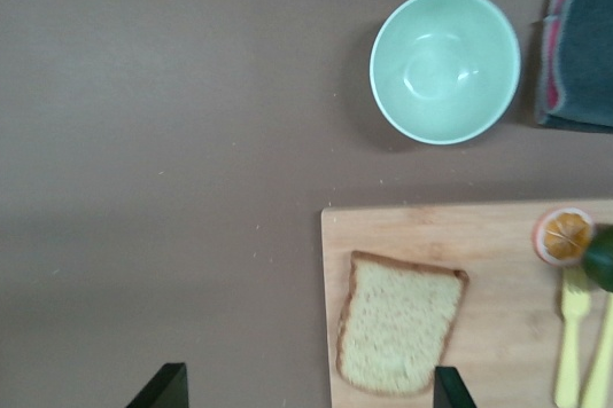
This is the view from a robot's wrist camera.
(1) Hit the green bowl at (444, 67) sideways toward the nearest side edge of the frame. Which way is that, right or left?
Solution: right
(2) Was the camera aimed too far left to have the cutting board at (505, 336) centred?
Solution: yes
